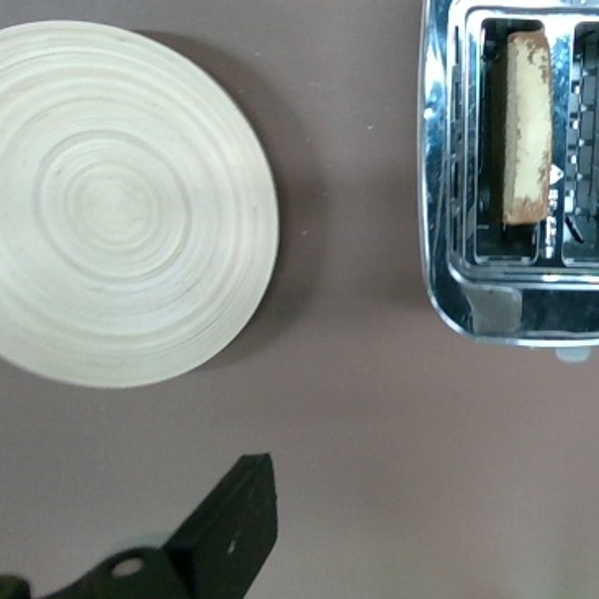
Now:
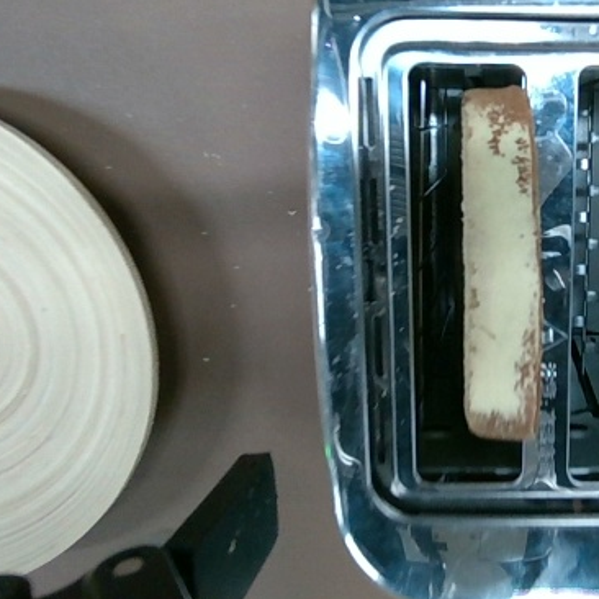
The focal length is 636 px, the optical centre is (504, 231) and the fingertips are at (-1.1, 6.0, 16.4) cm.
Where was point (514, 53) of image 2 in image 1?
[539, 13]
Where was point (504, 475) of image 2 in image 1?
[525, 260]
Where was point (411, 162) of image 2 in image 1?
[480, 74]
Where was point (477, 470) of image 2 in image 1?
[509, 257]
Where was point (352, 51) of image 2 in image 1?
[450, 9]
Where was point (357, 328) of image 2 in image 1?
[446, 167]
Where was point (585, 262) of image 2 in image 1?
[576, 154]
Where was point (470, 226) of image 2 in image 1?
[517, 98]
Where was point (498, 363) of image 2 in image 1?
[530, 168]
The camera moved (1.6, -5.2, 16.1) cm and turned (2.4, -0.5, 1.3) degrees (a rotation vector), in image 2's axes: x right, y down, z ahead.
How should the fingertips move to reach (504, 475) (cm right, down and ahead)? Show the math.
Same point in image 1: (525, 260)
Lens distortion: small
Corrected for the turn = (525, 260) rotated by (-2.4, 0.5, -1.3) degrees = (532, 286)
Parallax in y = 286 - 475 = -189 px
Pixels from centre = 286 - 231 = 55 px
Depth = (focal length × move down - pixels from centre × move ahead) / parallax = (636 × (-5.2) - 55 × 16.1) / (-189) = (-3307.2 - 885.5) / (-189) = -4192.7 / (-189) = 22.2 cm
Right of the camera = (x - centre x) × depth / focal length = (504 - 504) × 22.2 / 636 = 0.0 cm
Down from the camera = (y - centre y) × depth / focal length = (475 - 231) × 22.2 / 636 = 8.5 cm
Offset = (right, down, depth) - fingertips = (0.0, 8.5, 22.2) - (-1.1, 6.0, 16.4) = (1.1, 2.5, 5.8) cm
Between the fingers? no
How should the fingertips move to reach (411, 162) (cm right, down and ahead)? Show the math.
Same point in image 1: (480, 74)
Lens distortion: small
Corrected for the turn = (480, 74) rotated by (-2.4, 0.5, -1.3) degrees = (483, 103)
Parallax in x = 483 - 411 = 72 px
Pixels from centre = 483 - 504 = -21 px
Depth = (focal length × move right - pixels from centre × move ahead) / parallax = (636 × 1.6 - (-21) × 16.1) / 72 = (1017.6 - (-338.1)) / 72 = 1355.7 / 72 = 18.8 cm
Right of the camera = (x - centre x) × depth / focal length = (411 - 504) × 18.8 / 636 = -2.7 cm
Down from the camera = (y - centre y) × depth / focal length = (162 - 231) × 18.8 / 636 = -2.0 cm
Offset = (right, down, depth) - fingertips = (-2.7, -2.0, 18.8) - (-1.1, 6.0, 16.4) = (-1.6, -8.0, 2.4) cm
Between the fingers? no
